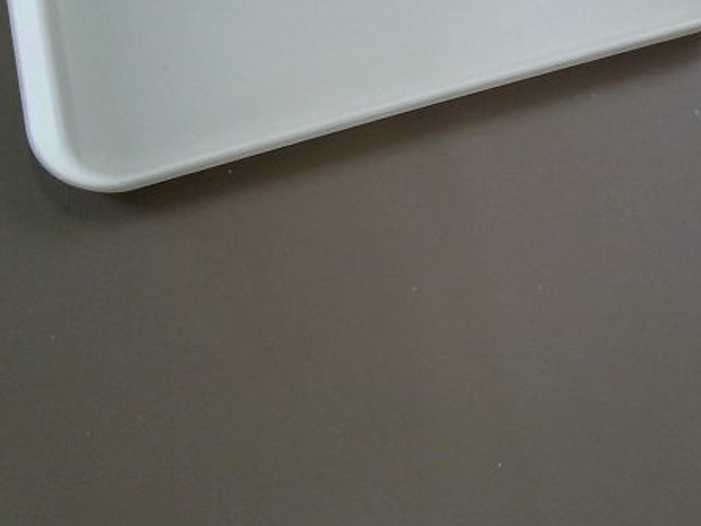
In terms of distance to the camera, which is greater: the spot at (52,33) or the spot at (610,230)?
the spot at (52,33)

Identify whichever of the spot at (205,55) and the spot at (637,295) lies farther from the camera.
the spot at (205,55)

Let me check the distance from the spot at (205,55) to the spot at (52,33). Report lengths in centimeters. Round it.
approximately 7 cm

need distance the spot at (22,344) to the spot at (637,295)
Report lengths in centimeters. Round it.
approximately 23 cm

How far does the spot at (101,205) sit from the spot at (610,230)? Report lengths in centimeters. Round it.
approximately 20 cm

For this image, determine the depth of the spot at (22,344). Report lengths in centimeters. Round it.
approximately 29 cm

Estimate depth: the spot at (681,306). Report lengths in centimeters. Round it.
approximately 26 cm

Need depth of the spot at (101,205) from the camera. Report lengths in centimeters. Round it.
approximately 29 cm

